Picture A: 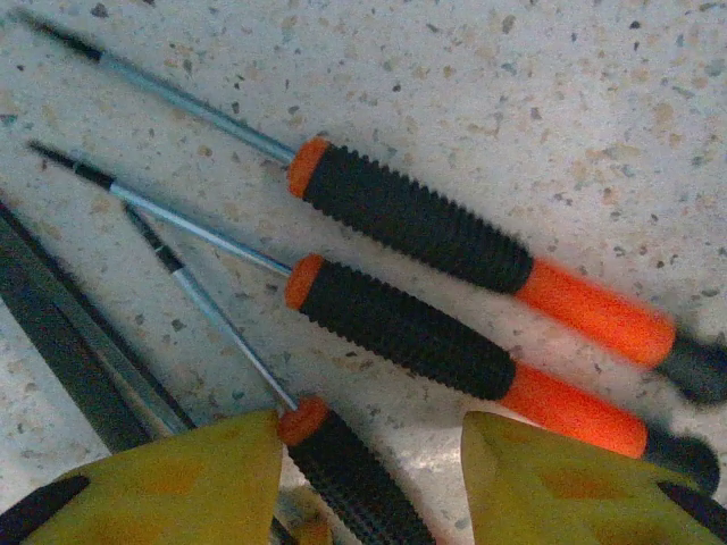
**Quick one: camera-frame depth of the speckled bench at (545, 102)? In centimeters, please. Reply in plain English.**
Measured from the camera, the speckled bench at (545, 102) is 8.6cm away.

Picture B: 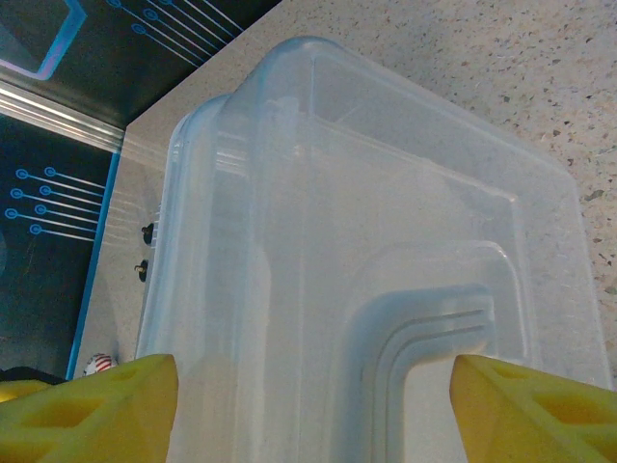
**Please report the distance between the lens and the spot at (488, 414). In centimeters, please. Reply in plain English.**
The spot at (488, 414) is at a depth of 7.5cm.

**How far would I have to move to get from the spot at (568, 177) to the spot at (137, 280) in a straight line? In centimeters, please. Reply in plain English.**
Taking depth into account, the spot at (568, 177) and the spot at (137, 280) are 50.4cm apart.

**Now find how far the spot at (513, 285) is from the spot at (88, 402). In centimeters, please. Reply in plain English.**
The 3D distance between the spot at (88, 402) and the spot at (513, 285) comes to 17.7cm.

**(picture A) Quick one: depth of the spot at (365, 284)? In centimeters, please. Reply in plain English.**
In camera coordinates, the spot at (365, 284) has a depth of 8.1cm.

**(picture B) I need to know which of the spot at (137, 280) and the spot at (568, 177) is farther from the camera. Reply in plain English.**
Out of the spot at (137, 280) and the spot at (568, 177), the one further from the camera is the spot at (137, 280).

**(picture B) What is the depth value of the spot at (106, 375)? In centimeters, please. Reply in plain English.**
The camera is separated from the spot at (106, 375) by 7.9cm.

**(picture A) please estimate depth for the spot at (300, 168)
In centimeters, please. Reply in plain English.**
The spot at (300, 168) appears at a camera distance of 7.6cm.

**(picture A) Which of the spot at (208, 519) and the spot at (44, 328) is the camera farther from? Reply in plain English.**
Between the spot at (208, 519) and the spot at (44, 328), the more distant from the lens is the spot at (44, 328).

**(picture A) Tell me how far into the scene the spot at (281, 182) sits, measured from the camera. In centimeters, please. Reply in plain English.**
Along the camera's viewing axis, the spot at (281, 182) is 8.5cm out.

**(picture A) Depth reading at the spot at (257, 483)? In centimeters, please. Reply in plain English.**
The spot at (257, 483) sits 7.7cm from the camera.

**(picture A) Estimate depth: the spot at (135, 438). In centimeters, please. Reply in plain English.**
From where the picture was taken, the spot at (135, 438) is about 9.1cm away.

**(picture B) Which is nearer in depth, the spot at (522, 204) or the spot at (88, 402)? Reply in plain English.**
Weighing the spot at (522, 204) against the spot at (88, 402) for camera distance, the nearer is the spot at (88, 402).

